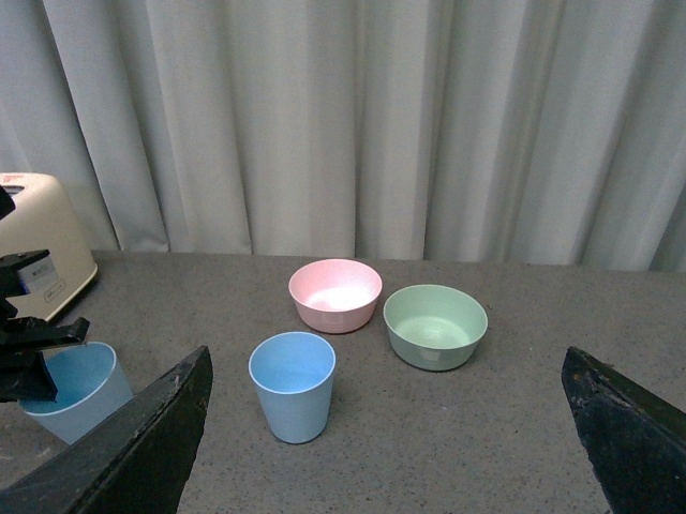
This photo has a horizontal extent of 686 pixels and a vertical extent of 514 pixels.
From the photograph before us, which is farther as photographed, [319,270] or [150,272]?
[150,272]

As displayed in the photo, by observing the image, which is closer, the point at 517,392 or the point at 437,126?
the point at 517,392

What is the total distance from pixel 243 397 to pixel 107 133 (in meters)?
0.42

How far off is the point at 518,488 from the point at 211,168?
0.55m

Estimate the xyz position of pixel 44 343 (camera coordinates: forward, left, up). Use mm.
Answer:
(323, 229, -62)

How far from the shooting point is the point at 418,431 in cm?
41.3

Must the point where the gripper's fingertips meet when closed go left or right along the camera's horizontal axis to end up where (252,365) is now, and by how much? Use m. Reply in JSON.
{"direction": "left", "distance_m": 0.089}

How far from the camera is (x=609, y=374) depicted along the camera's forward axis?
87 millimetres

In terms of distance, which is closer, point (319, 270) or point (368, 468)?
point (368, 468)

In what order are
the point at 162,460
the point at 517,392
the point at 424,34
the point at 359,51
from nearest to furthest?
the point at 162,460 < the point at 517,392 < the point at 424,34 < the point at 359,51

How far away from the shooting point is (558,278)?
2.129 ft

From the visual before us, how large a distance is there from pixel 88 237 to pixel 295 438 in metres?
0.54

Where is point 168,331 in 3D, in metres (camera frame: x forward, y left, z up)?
(0.543, 0.224, -0.089)

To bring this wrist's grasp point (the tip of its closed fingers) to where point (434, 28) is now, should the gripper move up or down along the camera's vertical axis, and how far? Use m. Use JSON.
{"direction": "up", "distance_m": 0.317}

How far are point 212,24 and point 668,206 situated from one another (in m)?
0.68

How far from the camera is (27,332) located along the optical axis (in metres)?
0.33

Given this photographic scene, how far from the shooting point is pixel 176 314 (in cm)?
57.4

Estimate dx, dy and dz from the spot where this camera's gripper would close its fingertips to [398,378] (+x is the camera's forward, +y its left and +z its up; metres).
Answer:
(0.372, -0.052, -0.106)

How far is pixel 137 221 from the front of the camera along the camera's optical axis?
68.8 centimetres

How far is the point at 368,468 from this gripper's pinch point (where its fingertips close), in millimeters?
323

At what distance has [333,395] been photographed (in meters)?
0.45

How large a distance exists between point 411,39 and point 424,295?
0.33 m

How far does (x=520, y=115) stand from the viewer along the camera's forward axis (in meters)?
0.60

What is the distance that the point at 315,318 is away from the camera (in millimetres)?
521

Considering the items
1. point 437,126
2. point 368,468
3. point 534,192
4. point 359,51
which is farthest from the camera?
point 534,192

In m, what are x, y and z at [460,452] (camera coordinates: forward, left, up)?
(0.393, -0.108, -0.177)

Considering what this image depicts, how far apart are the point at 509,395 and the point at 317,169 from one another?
39.4 centimetres
